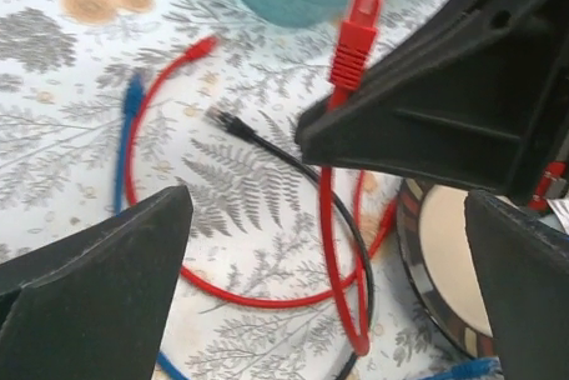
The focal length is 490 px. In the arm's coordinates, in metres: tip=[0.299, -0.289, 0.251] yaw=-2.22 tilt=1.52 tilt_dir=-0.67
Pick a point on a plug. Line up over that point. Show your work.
Plug: at (358, 31)
Going straight down, the gripper lands at: (162, 357)
Error right in the picture ≈ -0.002 m
Error up in the picture ≈ 0.051 m
Picture right, in the arm's axes = (cos(yaw), sin(yaw)) = (cos(-2.22), sin(-2.22)) = (-0.605, -0.797)
Picture up, in the arm's axes = (-sin(yaw), cos(yaw)) = (0.797, -0.605)
Move = error right × picture right + error up × picture up = -0.002 × (-0.605, -0.797) + 0.051 × (0.797, -0.605) = (0.042, -0.029) m
Target = tip + move = (0.299, -0.289) + (0.042, -0.029) = (0.341, -0.318) m
Distance to move = √(0.042² + (-0.029)²) = 0.051 m
Lined up to begin with (within 0.02 m)? 0.051 ≥ 0.02, so no
